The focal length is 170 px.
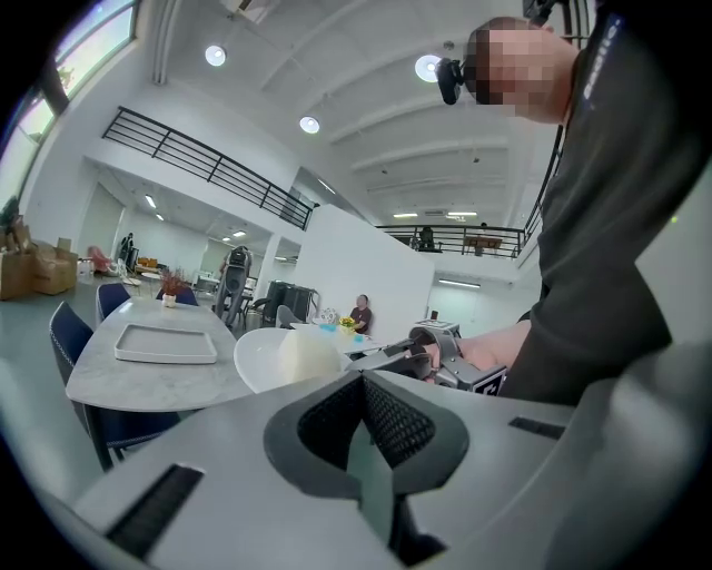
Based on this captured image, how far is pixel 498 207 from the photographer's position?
4.56 meters

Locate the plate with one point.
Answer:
(279, 359)

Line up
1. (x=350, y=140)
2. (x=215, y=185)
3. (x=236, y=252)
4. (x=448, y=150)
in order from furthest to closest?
1. (x=350, y=140)
2. (x=448, y=150)
3. (x=215, y=185)
4. (x=236, y=252)

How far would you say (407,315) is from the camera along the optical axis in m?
2.73

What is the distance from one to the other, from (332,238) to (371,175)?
3538 millimetres

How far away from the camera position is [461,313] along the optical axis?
163.30 inches

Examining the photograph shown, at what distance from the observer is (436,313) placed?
12.094 ft

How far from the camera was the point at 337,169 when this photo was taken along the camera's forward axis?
525.3 cm

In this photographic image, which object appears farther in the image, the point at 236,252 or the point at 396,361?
the point at 236,252

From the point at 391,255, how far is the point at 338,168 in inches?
175.15

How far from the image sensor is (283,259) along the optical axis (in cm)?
649.9

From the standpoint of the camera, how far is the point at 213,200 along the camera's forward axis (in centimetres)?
294.2

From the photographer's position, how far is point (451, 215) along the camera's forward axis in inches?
233.39

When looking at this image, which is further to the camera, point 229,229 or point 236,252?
point 229,229

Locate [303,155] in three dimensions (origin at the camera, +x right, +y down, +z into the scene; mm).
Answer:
(-1713, -4035, 4267)

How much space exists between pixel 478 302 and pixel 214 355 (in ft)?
16.83

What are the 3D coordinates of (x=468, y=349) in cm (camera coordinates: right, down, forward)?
(15.7, 9.0, 20.7)

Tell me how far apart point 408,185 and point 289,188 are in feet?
13.21
